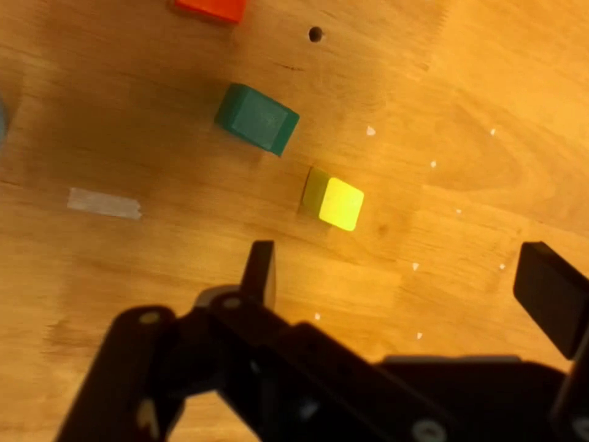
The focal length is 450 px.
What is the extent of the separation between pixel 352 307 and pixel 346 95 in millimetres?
167

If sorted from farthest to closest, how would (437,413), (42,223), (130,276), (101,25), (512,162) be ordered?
(512,162) → (130,276) → (42,223) → (101,25) → (437,413)

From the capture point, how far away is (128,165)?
0.28 metres

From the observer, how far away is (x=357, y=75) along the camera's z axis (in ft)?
1.01

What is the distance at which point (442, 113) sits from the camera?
1.101 ft

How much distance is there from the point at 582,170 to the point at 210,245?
0.34 m

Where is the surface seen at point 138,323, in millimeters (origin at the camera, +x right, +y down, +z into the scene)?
(-35, 23, 104)

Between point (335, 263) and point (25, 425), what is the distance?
23.8 cm

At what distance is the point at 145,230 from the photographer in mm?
296

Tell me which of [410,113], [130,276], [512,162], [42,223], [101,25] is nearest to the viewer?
[101,25]

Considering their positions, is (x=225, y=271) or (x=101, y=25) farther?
(x=225, y=271)

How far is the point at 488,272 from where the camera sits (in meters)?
0.40

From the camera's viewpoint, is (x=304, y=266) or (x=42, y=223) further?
(x=304, y=266)

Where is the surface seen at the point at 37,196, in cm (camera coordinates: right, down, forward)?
(-14.9, -1.4, 27.1)

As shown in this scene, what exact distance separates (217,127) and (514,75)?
0.23 m

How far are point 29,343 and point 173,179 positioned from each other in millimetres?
138

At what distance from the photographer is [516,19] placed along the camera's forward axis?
33.1 cm

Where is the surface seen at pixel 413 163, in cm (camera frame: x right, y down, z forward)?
(9.1, -4.4, 34.1)

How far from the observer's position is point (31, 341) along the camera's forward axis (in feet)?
0.97

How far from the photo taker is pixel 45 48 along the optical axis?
0.823 feet

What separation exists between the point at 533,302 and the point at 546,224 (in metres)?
0.30

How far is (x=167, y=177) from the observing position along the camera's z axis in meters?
0.29

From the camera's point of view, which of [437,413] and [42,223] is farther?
[42,223]
